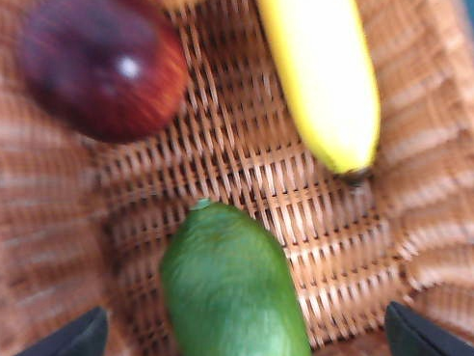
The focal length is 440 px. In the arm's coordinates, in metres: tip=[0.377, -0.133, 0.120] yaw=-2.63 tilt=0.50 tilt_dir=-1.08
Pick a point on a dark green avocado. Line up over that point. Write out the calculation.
Dark green avocado: at (236, 313)
Spot straight below the gripper: (250, 308)
Offset right in the picture ≈ -0.005 m
Offset up in the picture ≈ -0.002 m
Picture right, in the arm's axes = (cos(yaw), sin(yaw)) = (cos(-2.63), sin(-2.63)) = (-0.872, -0.490)
Picture up, in the arm's axes = (-sin(yaw), cos(yaw)) = (0.490, -0.872)
Move = offset right × picture right + offset up × picture up = -0.005 × (-0.872, -0.490) + (-0.002) × (0.490, -0.872) = (0.003, 0.004) m
Target = tip + move = (0.377, -0.133) + (0.003, 0.004) = (0.380, -0.129) m
Length of the move = √(0.003² + 0.004²) = 0.005 m
Already lined up (within 0.02 m)? 0.005 < 0.02, so yes
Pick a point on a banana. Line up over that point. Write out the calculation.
Banana: at (320, 67)
Spot straight below the gripper: (250, 308)
Offset right in the picture ≈ 0.031 m
Offset up in the picture ≈ 0.097 m
Picture right, in the arm's axes = (cos(yaw), sin(yaw)) = (cos(-2.63), sin(-2.63)) = (-0.872, -0.490)
Picture up, in the arm's axes = (-sin(yaw), cos(yaw)) = (0.490, -0.872)
Move = offset right × picture right + offset up × picture up = 0.031 × (-0.872, -0.490) + 0.097 × (0.490, -0.872) = (0.020, -0.100) m
Target = tip + move = (0.377, -0.133) + (0.020, -0.100) = (0.397, -0.233) m
Length of the move = √(0.020² + (-0.100)²) = 0.102 m
Already lined up (within 0.02 m)? 0.102 ≥ 0.02, so no
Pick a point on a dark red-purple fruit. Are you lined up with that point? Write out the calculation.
Dark red-purple fruit: at (103, 61)
Spot straight below the gripper: (250, 308)
Offset right in the picture ≈ -0.052 m
Offset up in the picture ≈ 0.089 m
Picture right, in the arm's axes = (cos(yaw), sin(yaw)) = (cos(-2.63), sin(-2.63)) = (-0.872, -0.490)
Picture up, in the arm's axes = (-sin(yaw), cos(yaw)) = (0.490, -0.872)
Move = offset right × picture right + offset up × picture up = -0.052 × (-0.872, -0.490) + 0.089 × (0.490, -0.872) = (0.089, -0.052) m
Target = tip + move = (0.377, -0.133) + (0.089, -0.052) = (0.466, -0.185) m
Length of the move = √(0.089² + (-0.052)²) = 0.103 m
Lined up (within 0.02 m)? 0.103 ≥ 0.02, so no
